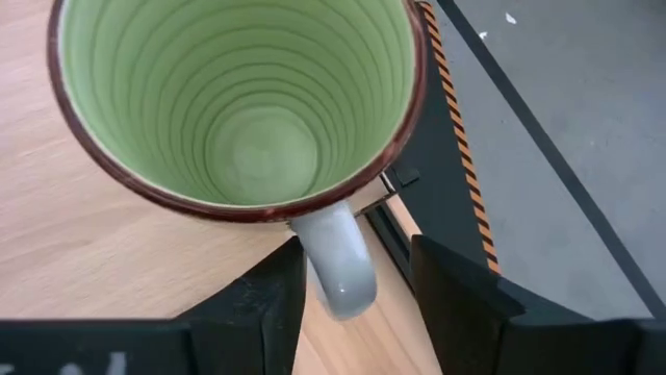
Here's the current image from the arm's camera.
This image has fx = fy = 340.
Question: I'd like the distance from the camera to the handle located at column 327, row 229. Reply in plain English.
Answer: The handle appears at a camera distance of 9.8 cm.

Question: The handle is to the right of the end effector, true?
Answer: No.

Question: In the gripper's frame, where vertically is the handle compared with the gripper's line of pointing? Reply in plain English.
Answer: The up/down move of the end effector in its own frame that lines it up with the handle is 1.0 cm up.

